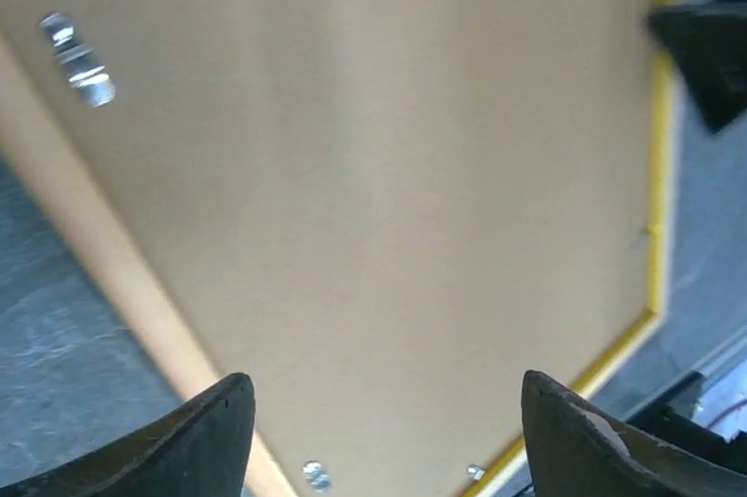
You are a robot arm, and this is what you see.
### Would the gripper still be short of the brown backing board located at [362, 164] after advancing 30 centimetres in the direction it points?
no

### Forward distance along the tool axis, fingertips to the metal clip located at [84, 71]?
7.8 centimetres

### Is the brown backing board located at [362, 164] sitting left or right of the fingertips?
left

